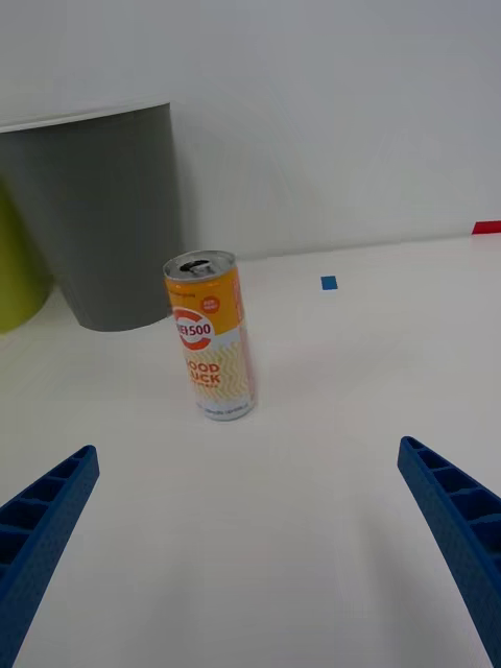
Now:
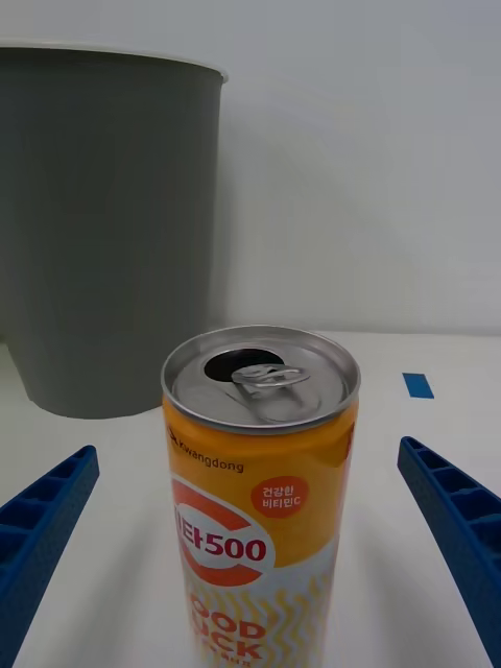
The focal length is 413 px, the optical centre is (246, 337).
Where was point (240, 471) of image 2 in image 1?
[194, 296]
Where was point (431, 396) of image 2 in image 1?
[336, 287]
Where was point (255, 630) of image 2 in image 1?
[215, 367]
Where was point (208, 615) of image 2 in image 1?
[196, 367]
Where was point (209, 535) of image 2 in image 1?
[190, 327]
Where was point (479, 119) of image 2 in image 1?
[351, 92]
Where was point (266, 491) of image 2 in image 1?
[204, 302]
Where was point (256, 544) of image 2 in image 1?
[206, 326]
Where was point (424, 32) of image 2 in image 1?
[302, 38]
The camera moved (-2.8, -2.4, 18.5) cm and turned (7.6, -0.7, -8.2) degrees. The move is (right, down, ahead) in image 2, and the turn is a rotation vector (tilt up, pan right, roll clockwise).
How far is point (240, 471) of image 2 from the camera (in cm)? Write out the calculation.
In image 1: (194, 296)
Lens distortion: small
Without the rotation = (194, 296) rotated by (-7.6, 0.7, 8.2) degrees = (202, 344)
Parallax in y = 344 - 471 = -127 px
Pixels from centre = 344 - 337 = 7 px
Depth = (focal length · move down - pixels from centre · move ahead) / parallax = (413 · (-2.4) - 7 · 18.5) / (-127) = (-991.2 - 129.5) / (-127) = -1120.7 / (-127) = 8.8 cm
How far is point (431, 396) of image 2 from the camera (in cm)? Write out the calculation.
In image 1: (336, 287)
Lens distortion: small
Without the rotation = (336, 287) rotated by (-7.6, 0.7, 8.2) degrees = (343, 355)
Parallax in x = 343 - 431 = -88 px
Pixels from centre = 343 - 246 = 97 px
Depth = (focal length · move right - pixels from centre · move ahead) / parallax = (413 · (-2.8) - 97 · 18.5) / (-88) = (-1156.4 - 1794.5) / (-88) = -2950.9 / (-88) = 33.5 cm
